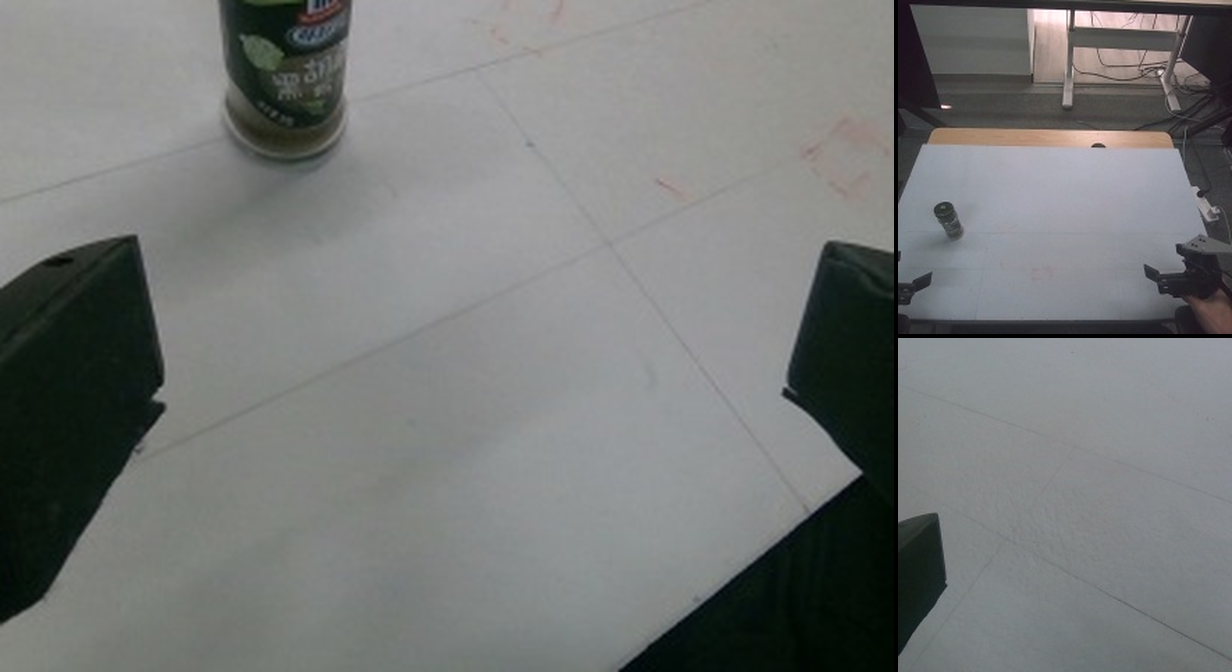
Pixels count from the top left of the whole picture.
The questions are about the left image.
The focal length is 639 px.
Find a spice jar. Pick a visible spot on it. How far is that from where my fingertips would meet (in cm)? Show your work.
Where the fingertips would meet: at (464, 292), depth ~ 10.8 cm
Spice jar: at (282, 59), depth ~ 17.8 cm
Forward = object depth - fingertip depth = 17.8 - 10.8 = 7.0 cm
Right of the fingertips ~ -4.8 cm
Down from the fingertips ~ -6.8 cm
Total distance = sqrt(forward**2 + right**2 + down**2) = sqrt(7.0**2 + (-4.8)**2 + (-6.8)**2) = 10.9 cm
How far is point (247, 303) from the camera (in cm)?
19.2
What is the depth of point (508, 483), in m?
0.18
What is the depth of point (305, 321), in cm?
19.3
